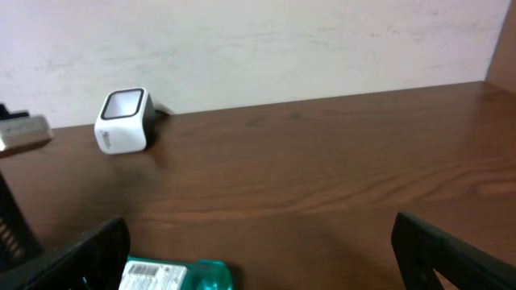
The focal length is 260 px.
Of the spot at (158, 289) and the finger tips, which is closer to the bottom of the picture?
The spot at (158, 289) is closer to the bottom edge than the finger tips.

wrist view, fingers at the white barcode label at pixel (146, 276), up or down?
I'd say down.

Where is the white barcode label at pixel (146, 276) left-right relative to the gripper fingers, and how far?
93 mm left to line up with the white barcode label at pixel (146, 276).

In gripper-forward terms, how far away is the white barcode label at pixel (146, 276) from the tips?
81 mm along the approach axis.

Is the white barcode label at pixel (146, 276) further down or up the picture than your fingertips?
In the picture, the white barcode label at pixel (146, 276) appears further down.

